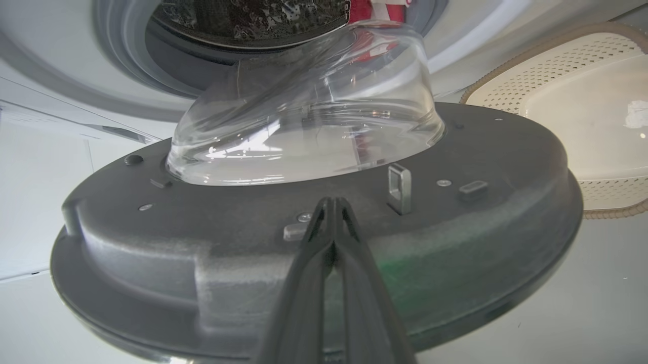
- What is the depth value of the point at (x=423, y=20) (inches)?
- 10.4in.
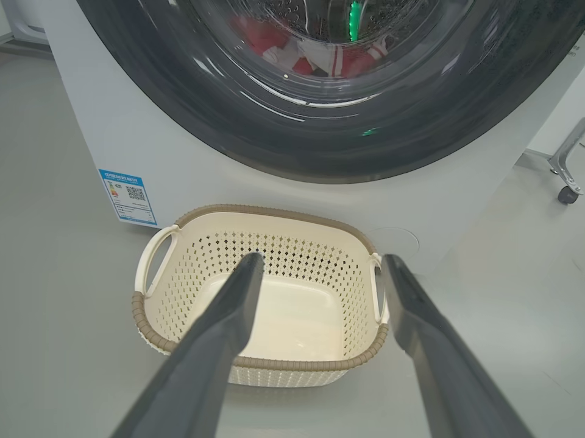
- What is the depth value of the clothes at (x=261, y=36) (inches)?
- 14.5in.
